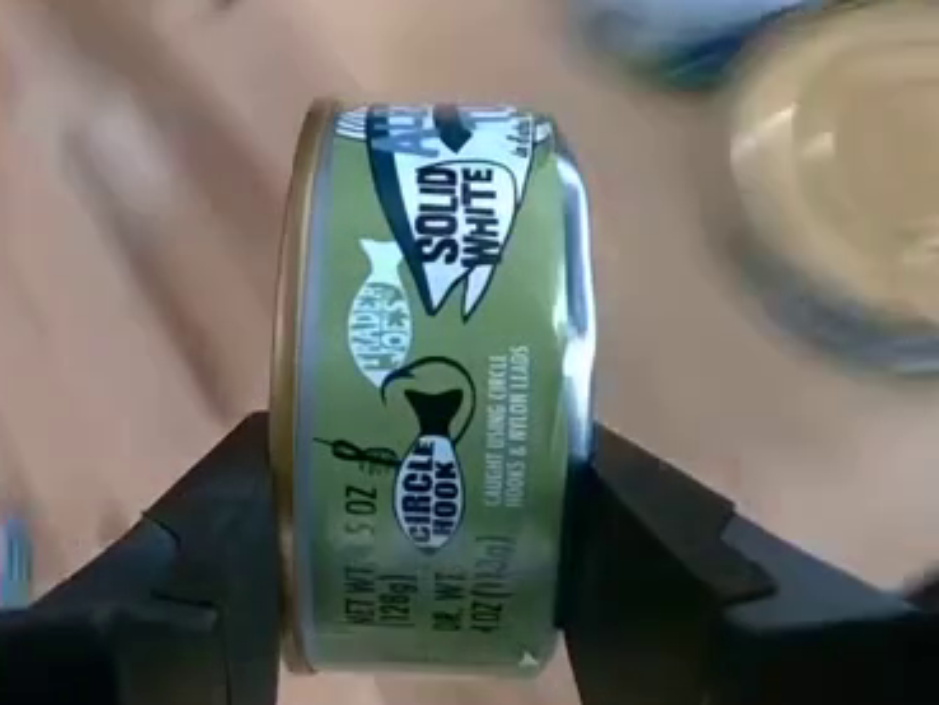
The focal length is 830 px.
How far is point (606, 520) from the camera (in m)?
0.079
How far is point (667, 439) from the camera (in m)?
0.329
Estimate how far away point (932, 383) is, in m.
0.315
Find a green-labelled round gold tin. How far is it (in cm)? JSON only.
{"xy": [426, 380], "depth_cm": 8.2}
